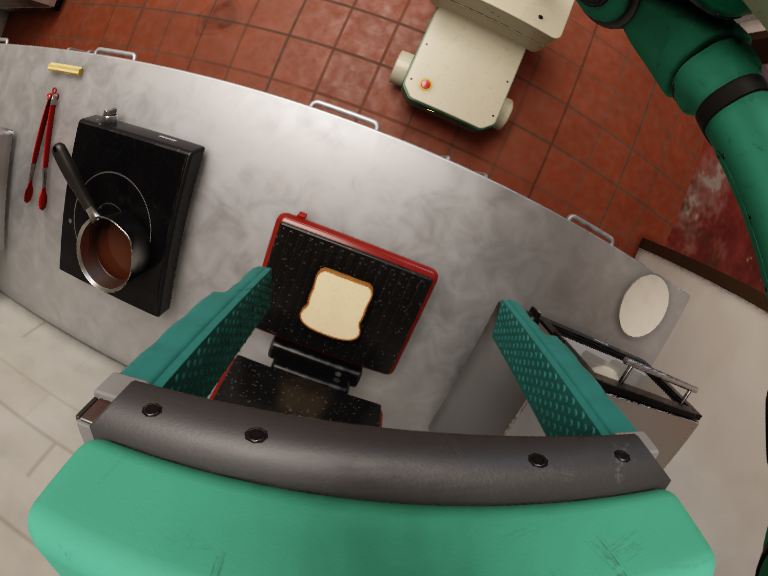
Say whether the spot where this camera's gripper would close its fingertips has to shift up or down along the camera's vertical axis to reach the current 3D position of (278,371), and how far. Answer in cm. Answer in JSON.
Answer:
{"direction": "down", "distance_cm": 13.8}

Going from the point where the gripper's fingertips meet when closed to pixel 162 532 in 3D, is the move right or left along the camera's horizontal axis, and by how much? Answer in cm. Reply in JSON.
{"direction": "left", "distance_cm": 3.4}

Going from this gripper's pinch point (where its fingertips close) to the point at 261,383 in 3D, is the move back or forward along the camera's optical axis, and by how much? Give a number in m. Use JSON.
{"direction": "forward", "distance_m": 0.387}

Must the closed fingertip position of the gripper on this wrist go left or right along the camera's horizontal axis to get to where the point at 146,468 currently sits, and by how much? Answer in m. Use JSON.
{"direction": "left", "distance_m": 0.042}

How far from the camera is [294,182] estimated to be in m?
0.630

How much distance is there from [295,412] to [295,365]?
11.0 centimetres

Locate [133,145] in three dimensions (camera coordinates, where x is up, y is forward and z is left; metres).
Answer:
(0.252, 0.533, 0.443)

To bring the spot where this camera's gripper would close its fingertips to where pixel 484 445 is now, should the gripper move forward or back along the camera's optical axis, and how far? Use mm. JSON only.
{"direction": "back", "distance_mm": 134}

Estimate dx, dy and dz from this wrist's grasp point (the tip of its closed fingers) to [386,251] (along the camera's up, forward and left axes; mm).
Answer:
(71, 431, -3)

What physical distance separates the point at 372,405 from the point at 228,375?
257mm

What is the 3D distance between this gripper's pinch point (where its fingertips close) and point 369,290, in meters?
0.416

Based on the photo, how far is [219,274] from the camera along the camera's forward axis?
2.248 ft

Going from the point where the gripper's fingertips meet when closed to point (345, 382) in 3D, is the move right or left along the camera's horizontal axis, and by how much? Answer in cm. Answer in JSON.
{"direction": "left", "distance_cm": 7.2}

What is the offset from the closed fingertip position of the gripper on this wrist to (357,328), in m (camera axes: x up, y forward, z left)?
(-0.061, 0.439, 0.047)

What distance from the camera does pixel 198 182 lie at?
62.4cm

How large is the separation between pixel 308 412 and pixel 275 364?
116mm

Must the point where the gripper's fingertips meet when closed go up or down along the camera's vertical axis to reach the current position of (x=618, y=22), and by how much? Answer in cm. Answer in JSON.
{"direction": "up", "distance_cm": 26.2}

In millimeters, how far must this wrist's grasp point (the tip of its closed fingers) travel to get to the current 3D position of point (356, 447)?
141

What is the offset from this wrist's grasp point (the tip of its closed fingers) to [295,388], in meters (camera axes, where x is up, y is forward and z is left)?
(-0.163, 0.409, 0.152)

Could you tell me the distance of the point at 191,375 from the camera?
0.356 ft
